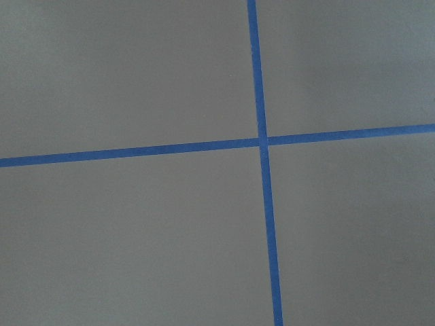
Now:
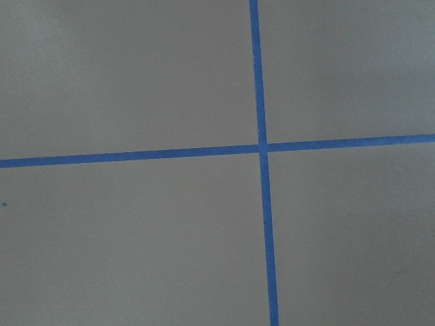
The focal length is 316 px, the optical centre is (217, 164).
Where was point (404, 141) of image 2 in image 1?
[405, 132]
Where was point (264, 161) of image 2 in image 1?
[265, 155]
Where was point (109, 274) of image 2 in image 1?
[108, 275]
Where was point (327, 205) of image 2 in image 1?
[329, 198]
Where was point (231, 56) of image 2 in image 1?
[228, 47]
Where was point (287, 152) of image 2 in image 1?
[288, 145]
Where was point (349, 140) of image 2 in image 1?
[349, 131]
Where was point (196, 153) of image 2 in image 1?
[195, 148]
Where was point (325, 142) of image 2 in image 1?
[325, 134]
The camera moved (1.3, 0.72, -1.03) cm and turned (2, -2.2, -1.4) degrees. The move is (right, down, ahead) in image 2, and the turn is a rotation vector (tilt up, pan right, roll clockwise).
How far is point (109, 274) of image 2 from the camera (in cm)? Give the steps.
Same point in image 1: (108, 275)
Lens distortion: small
With the camera's turn undone = (108, 275) rotated by (-2, 2.2, 1.4) degrees = (117, 283)
Disparity in y = 283 - 274 = 9 px, too small to triangulate
Estimated depth: about 37.1 cm
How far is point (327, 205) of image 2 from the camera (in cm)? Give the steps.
Same point in image 1: (329, 198)
Lens distortion: small
With the camera's turn undone = (329, 198) rotated by (-2, 2.2, 1.4) degrees = (342, 213)
Disparity in x = 342 - 327 = 15 px
Pixels from centre = 342 - 217 = 125 px
Depth = (focal length * move right - pixels from centre * move ahead) / disparity = (316 * 1.3 - 125 * (-1.03)) / 15 = (410.8 - (-128.75)) / 15 = 539.55 / 15 = 36.0 cm
